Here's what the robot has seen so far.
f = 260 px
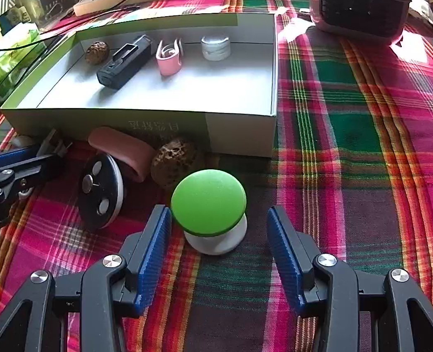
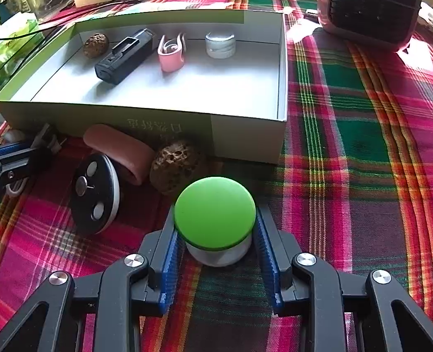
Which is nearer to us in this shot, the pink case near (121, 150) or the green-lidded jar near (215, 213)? green-lidded jar
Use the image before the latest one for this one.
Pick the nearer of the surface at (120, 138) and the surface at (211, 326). surface at (211, 326)
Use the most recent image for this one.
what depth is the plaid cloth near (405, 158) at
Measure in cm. 14.3
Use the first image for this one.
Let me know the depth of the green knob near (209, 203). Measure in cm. 11.2
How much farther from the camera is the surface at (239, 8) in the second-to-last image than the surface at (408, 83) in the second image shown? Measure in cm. 11.3
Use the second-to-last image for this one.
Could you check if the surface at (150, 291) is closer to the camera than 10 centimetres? yes
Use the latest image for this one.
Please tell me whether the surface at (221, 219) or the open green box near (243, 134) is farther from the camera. open green box near (243, 134)
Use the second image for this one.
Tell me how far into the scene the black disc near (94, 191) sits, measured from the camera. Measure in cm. 12.5
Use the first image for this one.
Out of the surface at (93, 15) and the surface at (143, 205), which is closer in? surface at (143, 205)
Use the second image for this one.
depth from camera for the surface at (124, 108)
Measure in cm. 13.1
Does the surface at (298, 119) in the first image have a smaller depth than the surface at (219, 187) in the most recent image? no
